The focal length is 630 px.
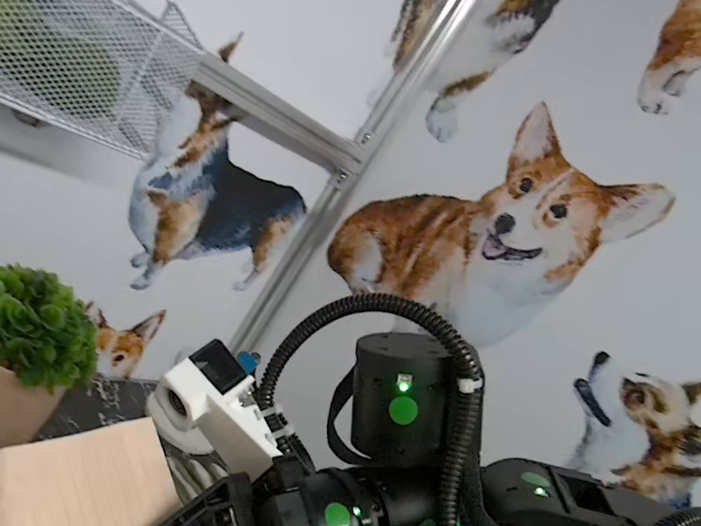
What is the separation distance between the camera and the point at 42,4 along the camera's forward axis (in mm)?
465

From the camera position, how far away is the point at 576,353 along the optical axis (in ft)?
2.693

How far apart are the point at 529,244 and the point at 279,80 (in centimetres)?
37.0

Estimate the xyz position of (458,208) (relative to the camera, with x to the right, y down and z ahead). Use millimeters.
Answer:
(135, -62, 935)

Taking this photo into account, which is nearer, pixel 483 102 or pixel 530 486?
pixel 530 486

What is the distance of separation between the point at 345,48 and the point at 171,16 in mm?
308

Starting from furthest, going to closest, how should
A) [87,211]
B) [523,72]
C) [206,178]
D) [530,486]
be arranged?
[523,72]
[206,178]
[87,211]
[530,486]

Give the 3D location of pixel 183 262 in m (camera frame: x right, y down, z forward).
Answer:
(-0.242, -0.001, 0.879)

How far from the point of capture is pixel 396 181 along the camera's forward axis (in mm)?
992

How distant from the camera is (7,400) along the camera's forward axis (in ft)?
1.729

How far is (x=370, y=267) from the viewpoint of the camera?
3.239ft

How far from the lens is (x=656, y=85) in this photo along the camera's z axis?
2.766ft

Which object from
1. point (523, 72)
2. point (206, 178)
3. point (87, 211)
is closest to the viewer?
point (87, 211)

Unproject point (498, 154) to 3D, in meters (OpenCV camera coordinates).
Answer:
(0.180, -0.125, 0.923)

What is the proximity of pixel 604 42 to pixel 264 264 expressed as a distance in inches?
19.96

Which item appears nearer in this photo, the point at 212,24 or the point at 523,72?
the point at 212,24

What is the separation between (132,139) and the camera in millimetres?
577

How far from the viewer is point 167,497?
1.054ft

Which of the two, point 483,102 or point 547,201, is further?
point 483,102

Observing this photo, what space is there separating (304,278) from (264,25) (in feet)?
1.272

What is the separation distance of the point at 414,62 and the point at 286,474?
30.49 inches

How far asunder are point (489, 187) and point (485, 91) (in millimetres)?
126

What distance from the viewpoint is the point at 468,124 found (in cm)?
95.2
